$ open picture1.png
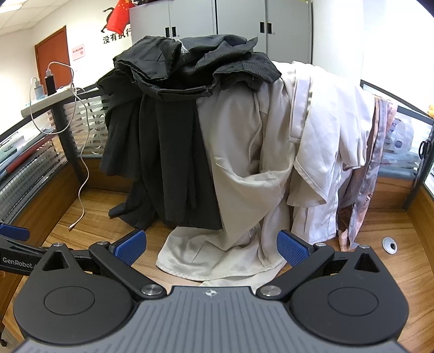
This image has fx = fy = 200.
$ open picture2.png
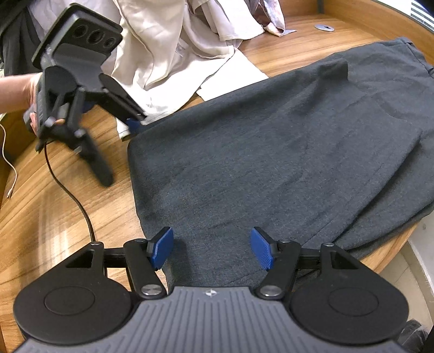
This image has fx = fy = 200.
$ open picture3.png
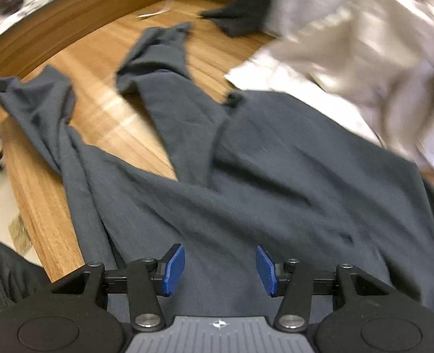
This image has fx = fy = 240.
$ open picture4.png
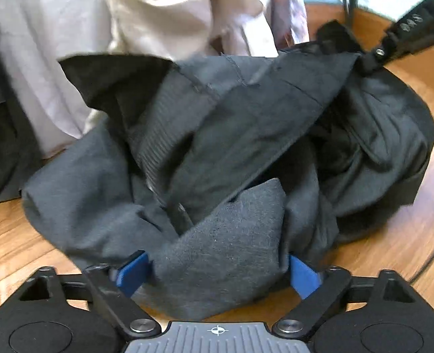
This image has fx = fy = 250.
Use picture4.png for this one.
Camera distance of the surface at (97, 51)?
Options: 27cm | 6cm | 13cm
27cm
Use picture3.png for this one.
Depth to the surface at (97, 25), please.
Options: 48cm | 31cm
48cm
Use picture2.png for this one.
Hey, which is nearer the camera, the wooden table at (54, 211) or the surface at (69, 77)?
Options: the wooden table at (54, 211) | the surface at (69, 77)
the surface at (69, 77)
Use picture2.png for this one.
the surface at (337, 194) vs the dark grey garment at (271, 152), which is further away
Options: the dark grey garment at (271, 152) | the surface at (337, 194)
the dark grey garment at (271, 152)
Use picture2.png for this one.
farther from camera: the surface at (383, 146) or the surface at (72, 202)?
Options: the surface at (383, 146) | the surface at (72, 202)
the surface at (72, 202)
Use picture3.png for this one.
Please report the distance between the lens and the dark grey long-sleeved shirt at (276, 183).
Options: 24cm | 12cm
24cm
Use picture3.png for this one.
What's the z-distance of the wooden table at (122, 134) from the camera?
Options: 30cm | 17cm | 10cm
30cm
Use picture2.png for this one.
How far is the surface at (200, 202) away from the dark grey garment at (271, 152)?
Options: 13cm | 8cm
8cm
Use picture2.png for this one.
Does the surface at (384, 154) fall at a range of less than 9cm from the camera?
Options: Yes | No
No
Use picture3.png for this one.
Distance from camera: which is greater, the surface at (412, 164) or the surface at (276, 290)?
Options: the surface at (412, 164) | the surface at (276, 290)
the surface at (412, 164)
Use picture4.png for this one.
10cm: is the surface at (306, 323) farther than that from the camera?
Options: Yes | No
No
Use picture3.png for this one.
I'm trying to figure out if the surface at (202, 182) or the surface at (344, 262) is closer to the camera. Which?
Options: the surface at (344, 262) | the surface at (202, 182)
the surface at (344, 262)
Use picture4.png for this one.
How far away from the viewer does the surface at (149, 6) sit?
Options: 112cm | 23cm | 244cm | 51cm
23cm
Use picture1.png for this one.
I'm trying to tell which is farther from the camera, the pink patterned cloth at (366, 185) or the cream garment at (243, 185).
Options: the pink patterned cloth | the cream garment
the pink patterned cloth
